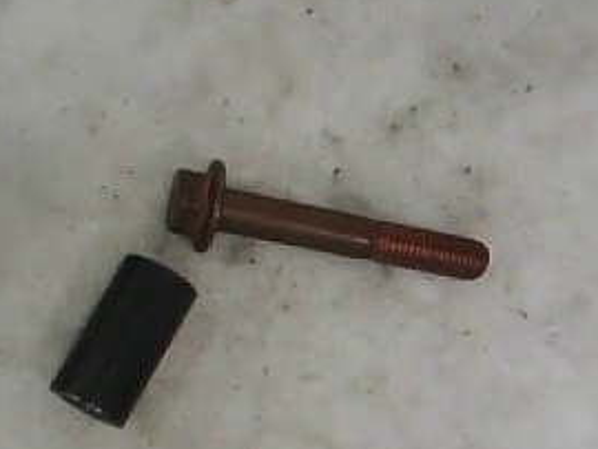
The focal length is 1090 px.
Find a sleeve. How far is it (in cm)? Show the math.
Pixel: (122, 339)
Opposite edges: (82, 412), (165, 266)
Apparent size = √((165 - 82)² + (412 - 266)²) = 168 px
Real size ≈ 3.5 cm
Depth = focal length × real size / apparent size = 1090 × 3.5 / 168 = 22.7 cm
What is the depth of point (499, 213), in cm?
25.6
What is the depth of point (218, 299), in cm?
24.2
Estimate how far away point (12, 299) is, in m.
0.235
